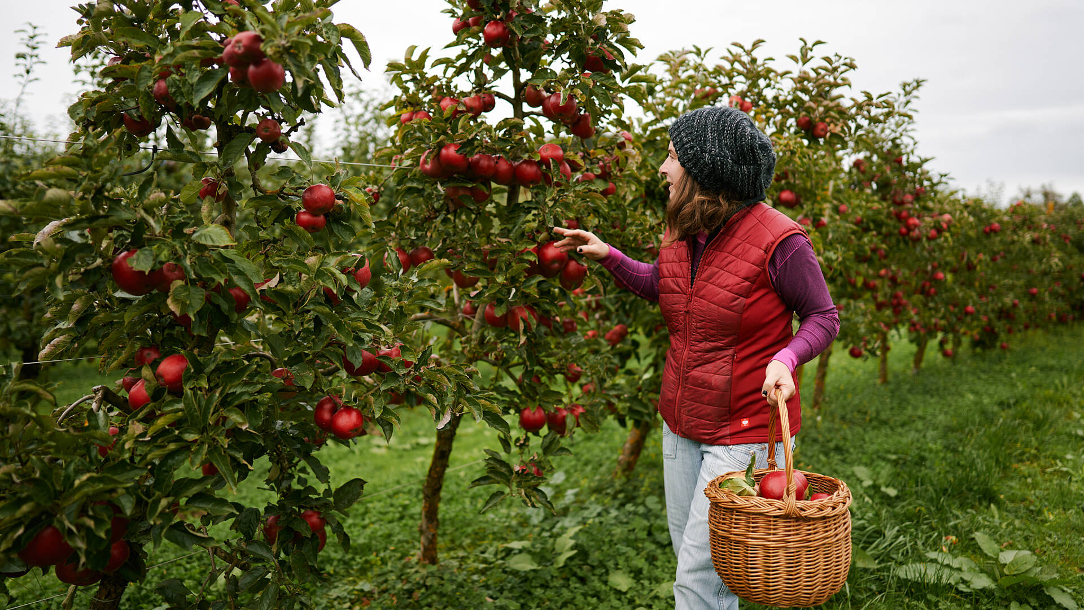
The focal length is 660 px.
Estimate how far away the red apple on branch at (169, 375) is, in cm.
154.8
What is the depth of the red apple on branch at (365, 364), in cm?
182.2
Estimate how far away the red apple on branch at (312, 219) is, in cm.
178.4
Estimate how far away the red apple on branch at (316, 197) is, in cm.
175.6
